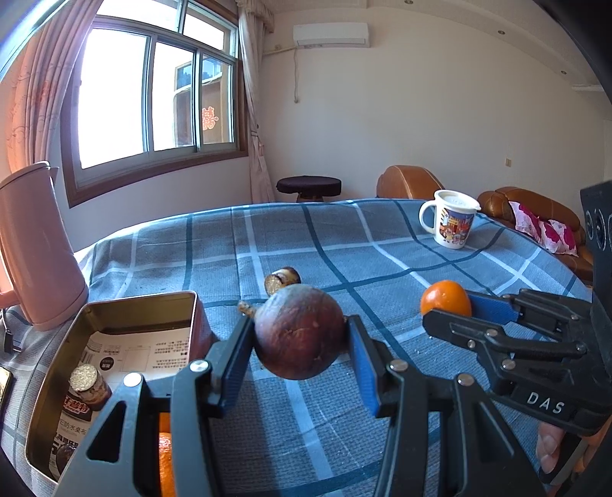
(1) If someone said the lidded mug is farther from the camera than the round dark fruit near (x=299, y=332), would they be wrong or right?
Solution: right
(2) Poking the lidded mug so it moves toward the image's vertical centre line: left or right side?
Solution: right
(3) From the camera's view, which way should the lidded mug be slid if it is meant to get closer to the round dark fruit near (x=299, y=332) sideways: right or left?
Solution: left
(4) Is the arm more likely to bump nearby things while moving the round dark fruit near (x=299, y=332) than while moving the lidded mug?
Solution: no
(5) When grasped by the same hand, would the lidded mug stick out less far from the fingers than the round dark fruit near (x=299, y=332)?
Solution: no
